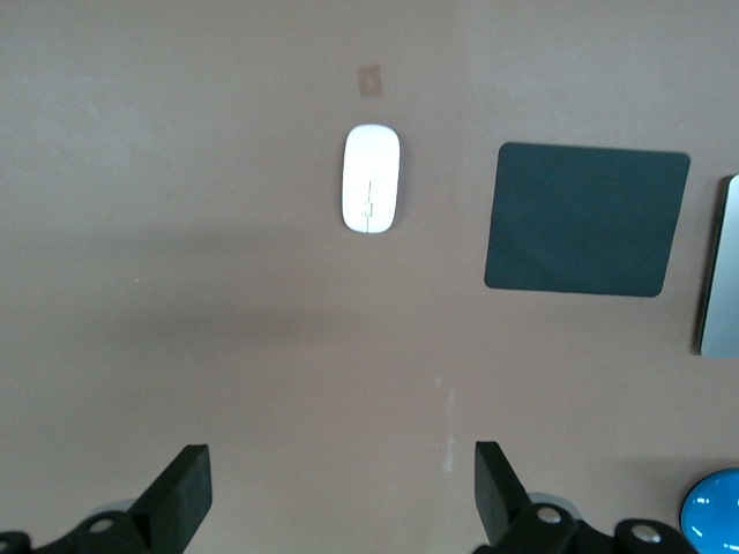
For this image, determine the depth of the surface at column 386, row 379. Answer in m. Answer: 0.545 metres
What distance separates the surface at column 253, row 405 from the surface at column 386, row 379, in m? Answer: 0.170 metres
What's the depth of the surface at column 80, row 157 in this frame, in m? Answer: 0.483 metres
